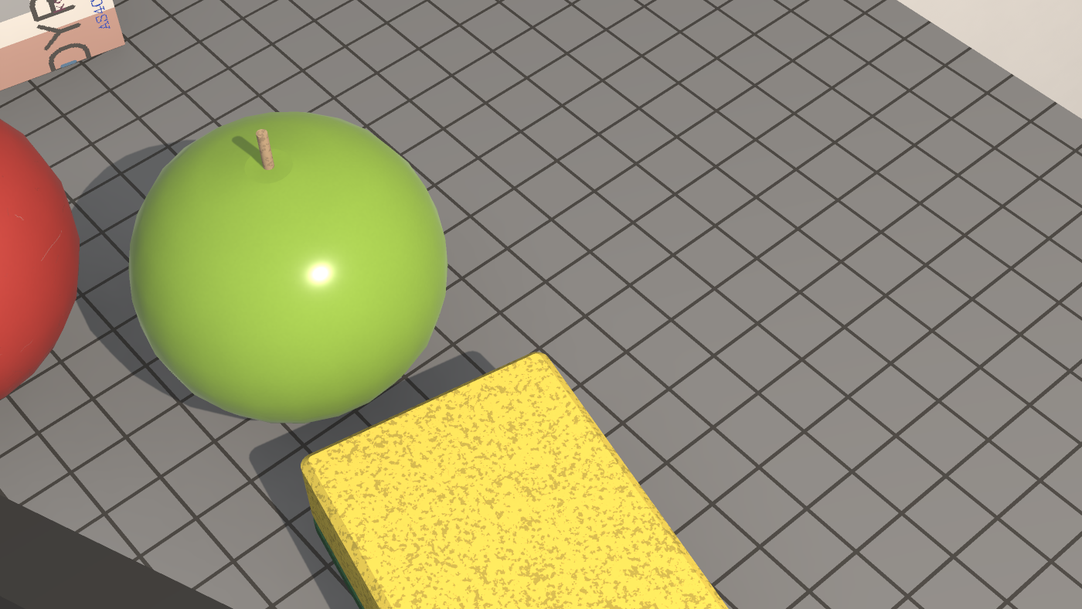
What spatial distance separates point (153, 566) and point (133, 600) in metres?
0.146

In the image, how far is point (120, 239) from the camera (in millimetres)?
449

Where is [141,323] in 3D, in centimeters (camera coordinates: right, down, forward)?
(-9.2, 0.4, 38.7)

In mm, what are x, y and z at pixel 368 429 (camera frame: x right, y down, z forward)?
(-38, 28, 373)

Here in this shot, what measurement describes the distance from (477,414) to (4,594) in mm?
146

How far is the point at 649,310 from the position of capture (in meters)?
0.429

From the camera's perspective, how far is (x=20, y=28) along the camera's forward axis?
18.67 inches

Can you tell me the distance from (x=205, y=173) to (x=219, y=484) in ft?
0.252

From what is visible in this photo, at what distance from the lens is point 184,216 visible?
1.205ft

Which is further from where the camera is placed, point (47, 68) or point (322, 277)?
point (47, 68)

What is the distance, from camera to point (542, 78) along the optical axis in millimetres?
484

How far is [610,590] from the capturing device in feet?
1.132

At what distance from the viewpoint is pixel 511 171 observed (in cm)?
46.1

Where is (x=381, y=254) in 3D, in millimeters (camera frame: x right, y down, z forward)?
(-35, -11, 368)

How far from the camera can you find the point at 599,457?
366mm

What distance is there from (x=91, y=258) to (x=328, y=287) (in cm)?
11.1

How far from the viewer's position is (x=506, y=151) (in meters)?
0.466

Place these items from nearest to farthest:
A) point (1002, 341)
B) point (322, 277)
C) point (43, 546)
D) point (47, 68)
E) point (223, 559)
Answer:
point (43, 546)
point (322, 277)
point (223, 559)
point (1002, 341)
point (47, 68)

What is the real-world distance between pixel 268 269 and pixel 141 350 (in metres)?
0.080

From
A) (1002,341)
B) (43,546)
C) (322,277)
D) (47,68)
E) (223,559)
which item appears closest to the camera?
(43,546)

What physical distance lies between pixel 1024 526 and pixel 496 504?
0.124m

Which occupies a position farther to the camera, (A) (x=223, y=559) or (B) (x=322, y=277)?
(A) (x=223, y=559)
